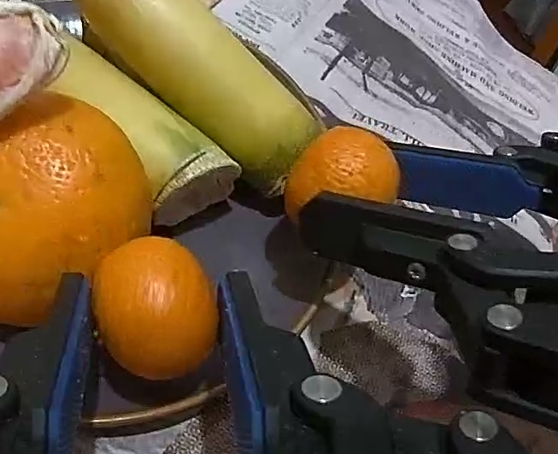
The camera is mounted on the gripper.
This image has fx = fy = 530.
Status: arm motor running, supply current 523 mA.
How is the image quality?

Fairly clear, slightly soft and grainy.

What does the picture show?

Black and blue gripper jaws are around small orange fruits by a dark plate holding a larger orange fruit and long yellow-green produce, with newspaper behind.

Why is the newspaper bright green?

The newspaper isn't green; it's whitish-grey with dark print.

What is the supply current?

The supply current is 523 mA.

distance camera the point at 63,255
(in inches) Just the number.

4.7

